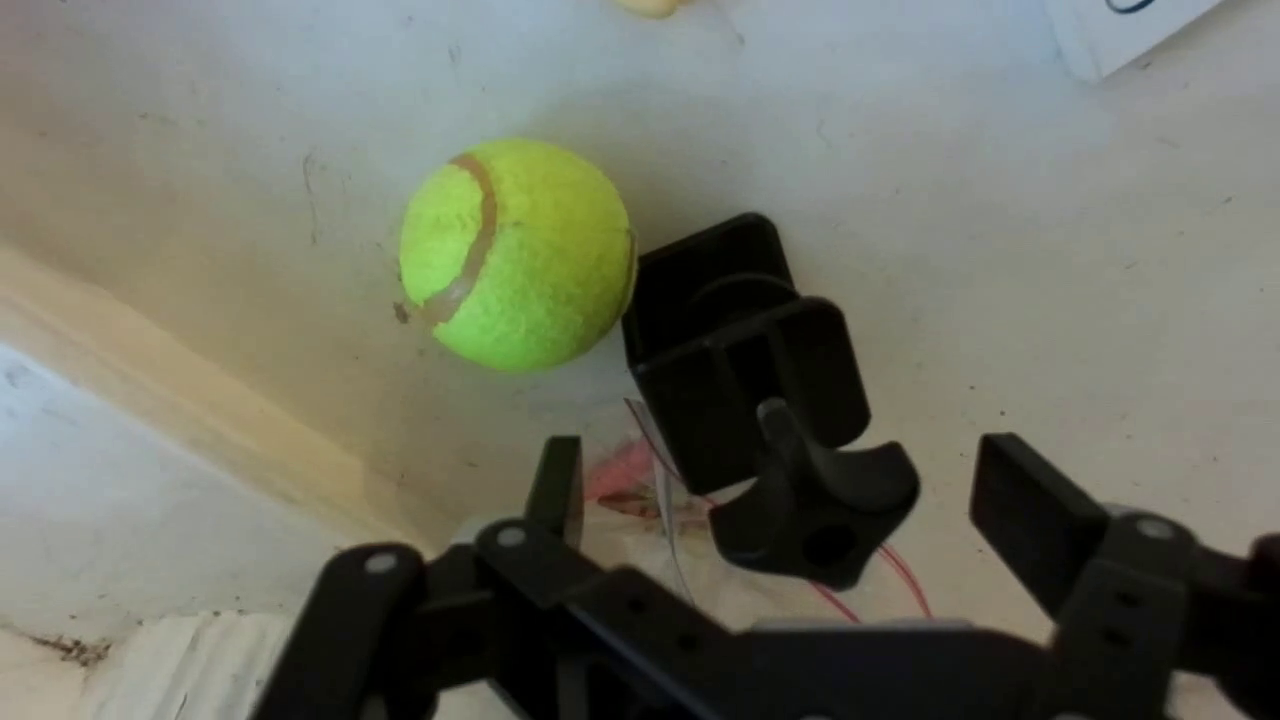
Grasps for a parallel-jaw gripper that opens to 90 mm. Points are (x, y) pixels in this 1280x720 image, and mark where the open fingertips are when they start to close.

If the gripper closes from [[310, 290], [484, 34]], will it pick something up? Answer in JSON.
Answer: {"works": false, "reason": "slips"}

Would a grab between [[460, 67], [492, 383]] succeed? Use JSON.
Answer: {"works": true}

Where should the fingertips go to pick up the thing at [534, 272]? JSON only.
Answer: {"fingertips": [[456, 87], [525, 375]]}

